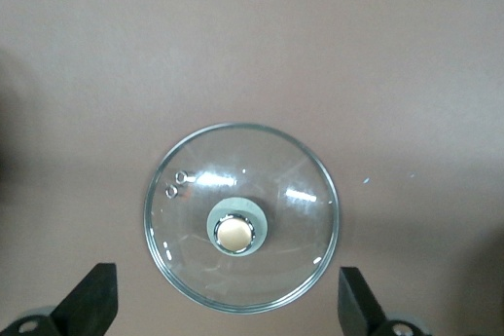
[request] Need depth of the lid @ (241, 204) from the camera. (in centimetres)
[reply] 43.7
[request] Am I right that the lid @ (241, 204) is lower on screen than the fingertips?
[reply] no
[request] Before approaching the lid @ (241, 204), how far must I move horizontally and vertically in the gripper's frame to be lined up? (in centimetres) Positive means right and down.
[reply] (-0.2, 3.0)
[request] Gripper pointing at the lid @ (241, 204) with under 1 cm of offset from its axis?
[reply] no
